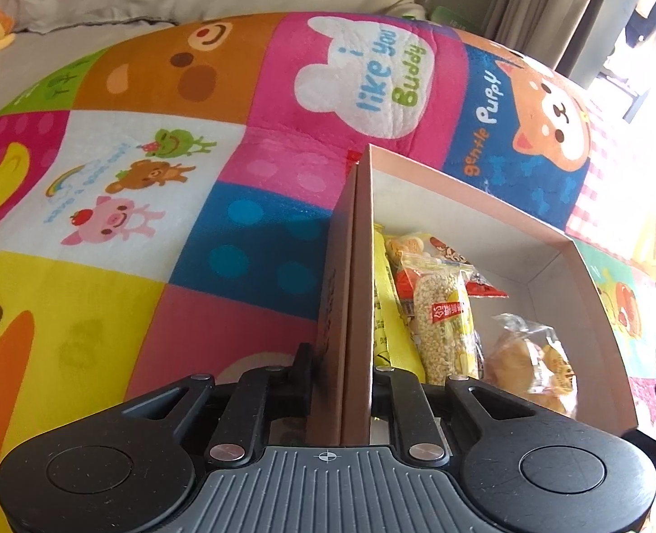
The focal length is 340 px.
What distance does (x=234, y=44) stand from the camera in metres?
0.26

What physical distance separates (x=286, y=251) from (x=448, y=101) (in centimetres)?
23.1

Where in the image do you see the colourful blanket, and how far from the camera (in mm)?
(145,155), 262 mm

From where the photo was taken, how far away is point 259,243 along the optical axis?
207 millimetres

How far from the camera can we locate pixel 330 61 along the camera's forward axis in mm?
278

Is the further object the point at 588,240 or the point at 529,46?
the point at 529,46

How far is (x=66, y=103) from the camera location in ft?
0.81

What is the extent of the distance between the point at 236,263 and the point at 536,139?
0.34 m

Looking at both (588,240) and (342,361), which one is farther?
(588,240)

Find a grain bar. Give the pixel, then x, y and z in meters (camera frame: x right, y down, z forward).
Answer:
(443, 322), at (0.056, 0.027, 0.158)

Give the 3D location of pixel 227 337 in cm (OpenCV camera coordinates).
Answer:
(-5.0, 3.5, 16.2)

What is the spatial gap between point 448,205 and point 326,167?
116 mm

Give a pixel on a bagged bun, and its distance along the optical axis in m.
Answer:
(528, 368), 0.142 m

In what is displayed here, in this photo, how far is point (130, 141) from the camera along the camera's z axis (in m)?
0.27

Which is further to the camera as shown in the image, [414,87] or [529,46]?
[529,46]

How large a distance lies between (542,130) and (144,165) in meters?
0.41

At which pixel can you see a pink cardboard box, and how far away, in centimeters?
(461, 187), 20.5 centimeters

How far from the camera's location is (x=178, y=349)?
0.15 metres

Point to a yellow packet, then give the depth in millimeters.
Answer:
(386, 318), 160 millimeters

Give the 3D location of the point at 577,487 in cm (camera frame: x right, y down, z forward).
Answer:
(4.7, 4.1, 4.0)

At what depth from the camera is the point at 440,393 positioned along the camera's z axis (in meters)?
0.09

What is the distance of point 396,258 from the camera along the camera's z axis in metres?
0.18
